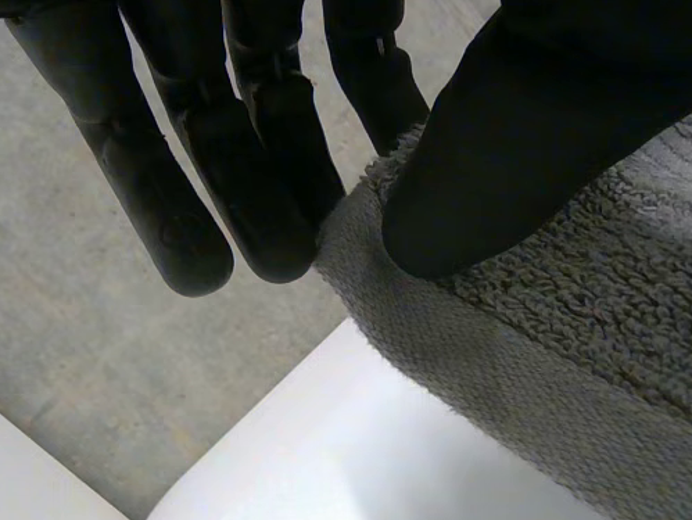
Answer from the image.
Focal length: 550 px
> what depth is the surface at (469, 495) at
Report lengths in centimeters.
It's 20.9 cm away.
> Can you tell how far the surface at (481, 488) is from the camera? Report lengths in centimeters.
20.7 cm.
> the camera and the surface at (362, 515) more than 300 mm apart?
No.
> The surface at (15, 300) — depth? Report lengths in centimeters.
48.1 cm.
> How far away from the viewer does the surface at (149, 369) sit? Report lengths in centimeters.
Somewhere near 50.6 cm.
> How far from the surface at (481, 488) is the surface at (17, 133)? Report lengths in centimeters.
Roughly 47.0 cm in a straight line.
